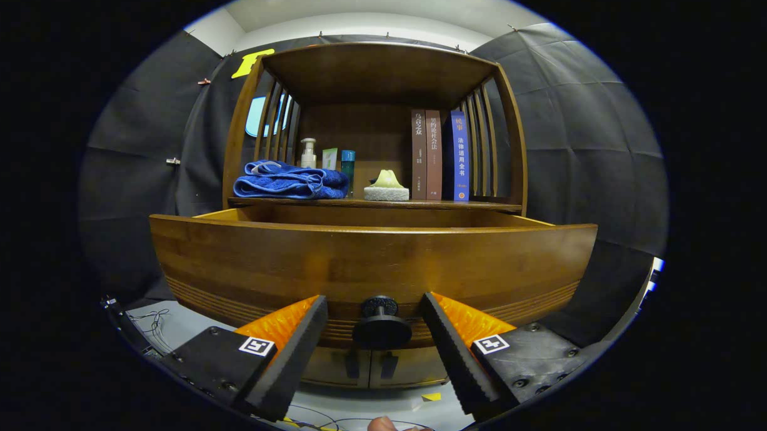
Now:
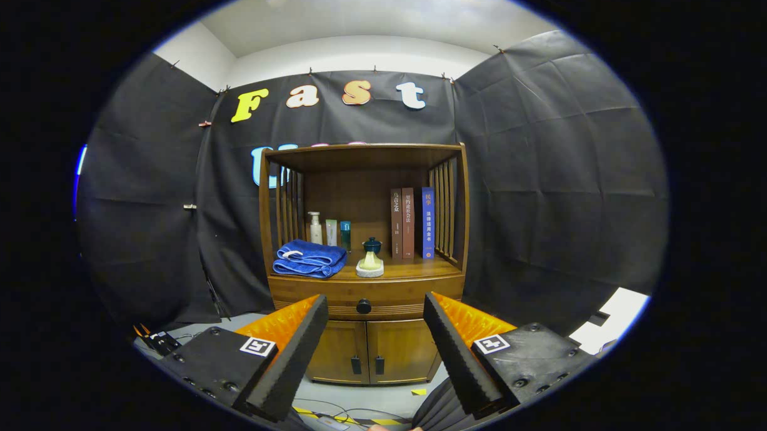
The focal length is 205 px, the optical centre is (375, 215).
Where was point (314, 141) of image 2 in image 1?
hidden
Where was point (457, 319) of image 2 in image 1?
on the gripper
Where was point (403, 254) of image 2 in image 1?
[427, 192]
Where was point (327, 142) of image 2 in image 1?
hidden
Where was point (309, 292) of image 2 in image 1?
[279, 224]
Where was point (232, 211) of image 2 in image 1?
[217, 166]
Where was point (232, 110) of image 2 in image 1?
[234, 68]
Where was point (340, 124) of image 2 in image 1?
hidden
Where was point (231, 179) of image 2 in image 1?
[221, 131]
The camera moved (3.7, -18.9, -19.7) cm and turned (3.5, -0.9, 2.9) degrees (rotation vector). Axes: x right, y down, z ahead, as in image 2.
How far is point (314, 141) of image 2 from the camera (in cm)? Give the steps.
Same point in image 1: hidden, so can't triangulate
Estimated depth ~ 114.3 cm
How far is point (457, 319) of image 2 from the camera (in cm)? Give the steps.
Same point in image 1: it moves with the camera, so can't triangulate
Estimated depth ~ 9.6 cm
